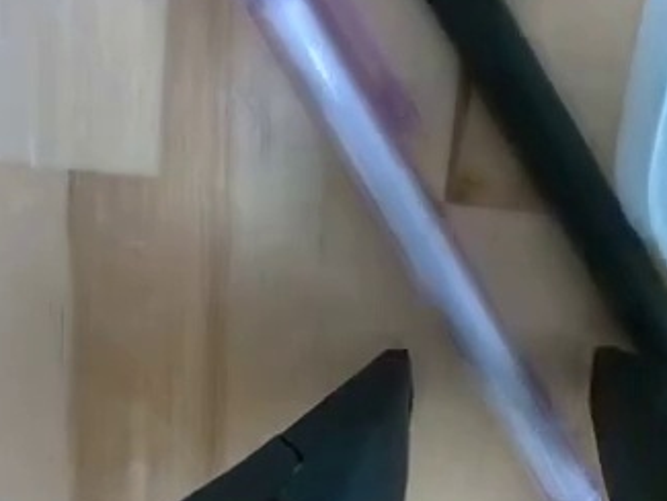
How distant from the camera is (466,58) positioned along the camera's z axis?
0.310 feet

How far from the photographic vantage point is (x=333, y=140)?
3.96 inches

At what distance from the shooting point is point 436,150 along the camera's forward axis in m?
0.099

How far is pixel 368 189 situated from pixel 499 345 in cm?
3.1

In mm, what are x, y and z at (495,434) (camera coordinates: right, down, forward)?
(26, 30, 104)

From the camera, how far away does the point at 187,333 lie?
0.107 metres

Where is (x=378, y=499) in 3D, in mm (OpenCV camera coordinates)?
(5, 29, 77)

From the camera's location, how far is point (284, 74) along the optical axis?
0.329 ft

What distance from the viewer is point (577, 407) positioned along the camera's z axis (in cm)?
10.3

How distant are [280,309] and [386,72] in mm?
39

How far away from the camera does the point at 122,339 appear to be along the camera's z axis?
0.107 meters

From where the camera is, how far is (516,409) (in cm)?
10.2

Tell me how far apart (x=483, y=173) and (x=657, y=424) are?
0.144ft

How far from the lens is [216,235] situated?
0.343ft

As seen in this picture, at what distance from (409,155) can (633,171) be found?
3.3 cm

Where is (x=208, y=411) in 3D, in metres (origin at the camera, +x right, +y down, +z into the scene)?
(-0.019, 0.025, 0.108)

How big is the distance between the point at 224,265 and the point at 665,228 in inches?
2.58

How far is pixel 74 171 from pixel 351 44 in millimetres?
44
